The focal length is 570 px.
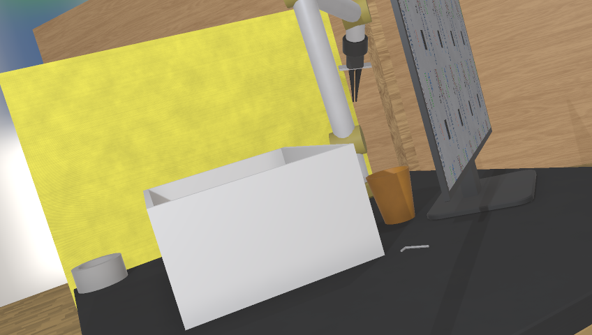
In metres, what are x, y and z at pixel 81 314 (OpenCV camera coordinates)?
(-0.378, 0.259, 1.010)

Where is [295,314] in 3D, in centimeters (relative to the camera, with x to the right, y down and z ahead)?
(0.0, 18.0, 70.3)

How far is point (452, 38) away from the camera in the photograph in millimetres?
1045

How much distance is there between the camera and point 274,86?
1.595 metres

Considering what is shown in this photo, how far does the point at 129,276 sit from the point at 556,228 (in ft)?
2.775

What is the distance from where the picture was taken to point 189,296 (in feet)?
2.505

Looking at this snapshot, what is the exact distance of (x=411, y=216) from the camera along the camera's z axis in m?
1.001

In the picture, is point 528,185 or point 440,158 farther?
point 528,185

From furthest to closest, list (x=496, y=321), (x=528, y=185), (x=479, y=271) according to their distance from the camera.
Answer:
(x=528, y=185), (x=479, y=271), (x=496, y=321)

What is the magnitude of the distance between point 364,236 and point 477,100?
1.572 ft

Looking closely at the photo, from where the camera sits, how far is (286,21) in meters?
1.612

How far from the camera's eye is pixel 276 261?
2.607 ft

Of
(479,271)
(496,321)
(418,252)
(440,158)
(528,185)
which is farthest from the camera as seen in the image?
(528,185)

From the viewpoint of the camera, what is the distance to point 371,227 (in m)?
0.831

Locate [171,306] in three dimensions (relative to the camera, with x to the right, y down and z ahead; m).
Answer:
(-0.194, 0.217, 0.894)

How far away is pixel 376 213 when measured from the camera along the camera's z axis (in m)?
1.126

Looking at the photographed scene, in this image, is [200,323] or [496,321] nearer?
[496,321]

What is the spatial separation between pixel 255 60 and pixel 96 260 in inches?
26.55

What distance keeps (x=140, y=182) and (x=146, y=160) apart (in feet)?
0.187

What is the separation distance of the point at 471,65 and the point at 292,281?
65.3cm

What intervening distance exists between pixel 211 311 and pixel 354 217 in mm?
237

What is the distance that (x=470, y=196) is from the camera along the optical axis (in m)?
0.994

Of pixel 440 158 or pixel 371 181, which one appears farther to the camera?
pixel 371 181
